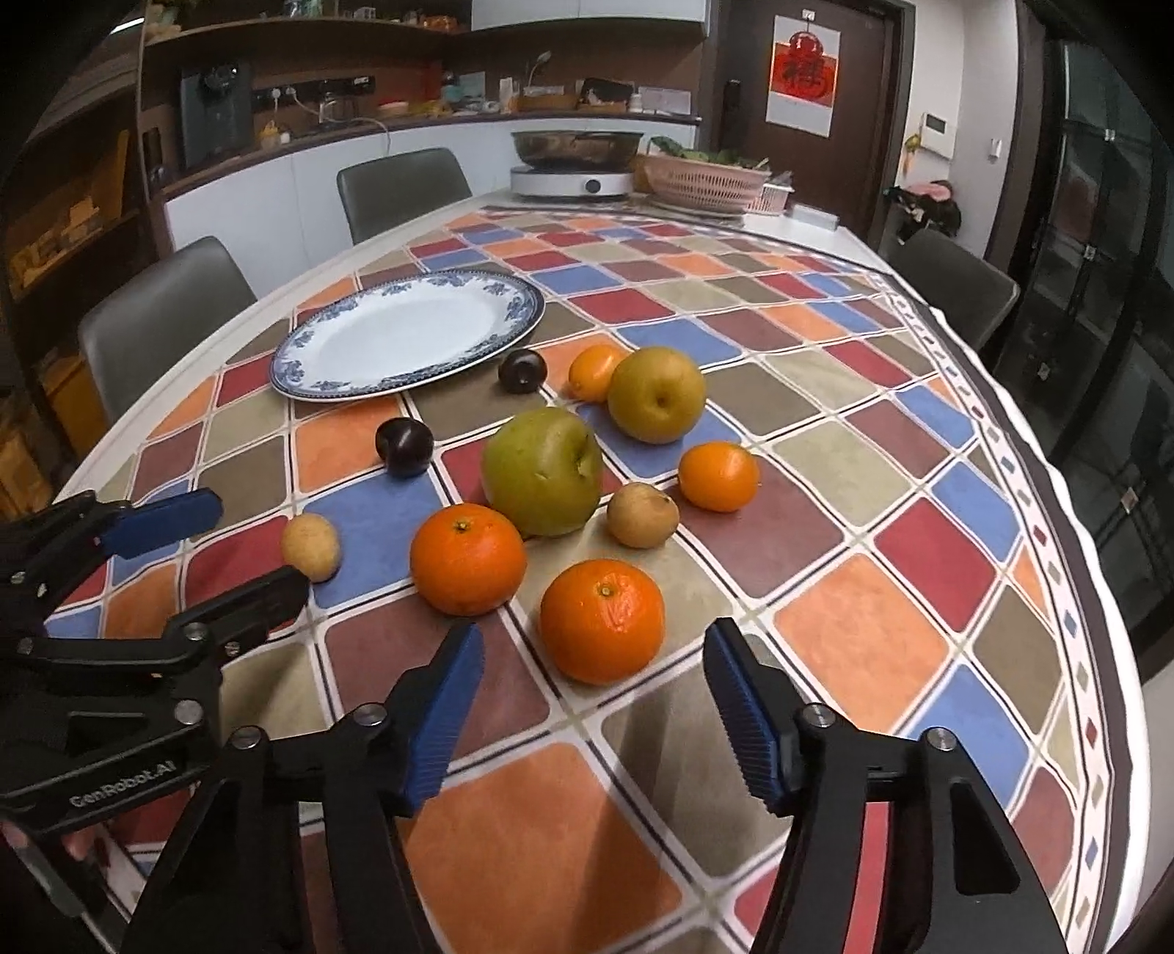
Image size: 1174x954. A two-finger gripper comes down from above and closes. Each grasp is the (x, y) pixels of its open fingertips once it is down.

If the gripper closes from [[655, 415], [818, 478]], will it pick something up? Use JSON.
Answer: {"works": false, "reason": "finger_hits_object"}

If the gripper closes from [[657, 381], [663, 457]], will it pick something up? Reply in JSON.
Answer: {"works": true}

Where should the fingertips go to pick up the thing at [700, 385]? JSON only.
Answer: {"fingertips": [[582, 387], [735, 437]]}

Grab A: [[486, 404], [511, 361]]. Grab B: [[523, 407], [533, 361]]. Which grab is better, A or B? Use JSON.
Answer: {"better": "B", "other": "blocked"}

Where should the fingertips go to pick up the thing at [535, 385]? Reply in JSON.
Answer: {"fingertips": [[495, 401], [551, 366]]}

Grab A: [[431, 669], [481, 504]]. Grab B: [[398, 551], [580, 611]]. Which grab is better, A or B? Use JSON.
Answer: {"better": "A", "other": "blocked"}

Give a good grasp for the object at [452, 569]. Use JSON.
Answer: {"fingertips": [[393, 605], [552, 554]]}

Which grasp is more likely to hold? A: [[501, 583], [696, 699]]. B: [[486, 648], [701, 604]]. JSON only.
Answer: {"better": "B", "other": "blocked"}

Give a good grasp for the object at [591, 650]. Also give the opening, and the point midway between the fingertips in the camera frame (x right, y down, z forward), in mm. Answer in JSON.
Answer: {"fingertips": [[508, 627], [690, 646]], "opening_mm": 62, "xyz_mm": [2, 44, 147]}

